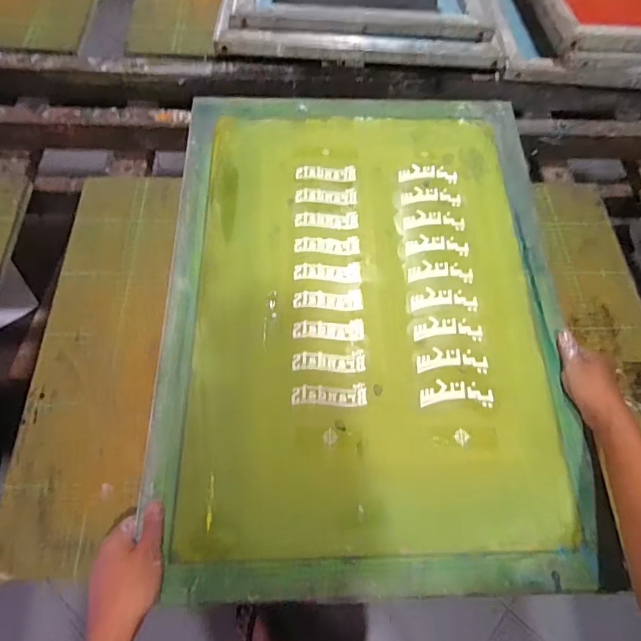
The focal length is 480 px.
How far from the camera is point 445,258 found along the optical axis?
0.651 meters

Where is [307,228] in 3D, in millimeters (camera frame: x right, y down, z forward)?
(-16, -128, 674)

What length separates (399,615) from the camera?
124.5cm

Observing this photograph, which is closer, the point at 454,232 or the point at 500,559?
the point at 500,559

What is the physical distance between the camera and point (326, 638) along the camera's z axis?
1.170 m

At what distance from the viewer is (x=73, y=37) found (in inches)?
37.47

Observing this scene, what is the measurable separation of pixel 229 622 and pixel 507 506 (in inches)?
39.46

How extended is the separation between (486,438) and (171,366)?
0.384 metres

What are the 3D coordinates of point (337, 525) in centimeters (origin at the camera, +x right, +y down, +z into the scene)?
(1.9, 22.1, 50.2)

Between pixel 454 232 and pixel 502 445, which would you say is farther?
pixel 454 232

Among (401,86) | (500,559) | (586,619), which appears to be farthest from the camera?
(586,619)

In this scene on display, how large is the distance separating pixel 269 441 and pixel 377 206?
1.188 feet

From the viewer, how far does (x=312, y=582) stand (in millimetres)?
478

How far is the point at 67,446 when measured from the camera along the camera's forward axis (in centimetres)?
58.6

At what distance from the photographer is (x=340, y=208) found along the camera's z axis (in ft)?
2.263

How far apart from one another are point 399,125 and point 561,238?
324 millimetres

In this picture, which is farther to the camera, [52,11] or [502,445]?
[52,11]

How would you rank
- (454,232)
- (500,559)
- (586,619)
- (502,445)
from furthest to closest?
(586,619) → (454,232) → (502,445) → (500,559)

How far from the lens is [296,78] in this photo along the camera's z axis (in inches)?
34.25

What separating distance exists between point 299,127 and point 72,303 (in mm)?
425

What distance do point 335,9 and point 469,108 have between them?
300 mm

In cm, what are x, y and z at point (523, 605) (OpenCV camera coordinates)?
(54.4, 76.3, 122.4)

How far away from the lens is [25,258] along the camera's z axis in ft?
4.522
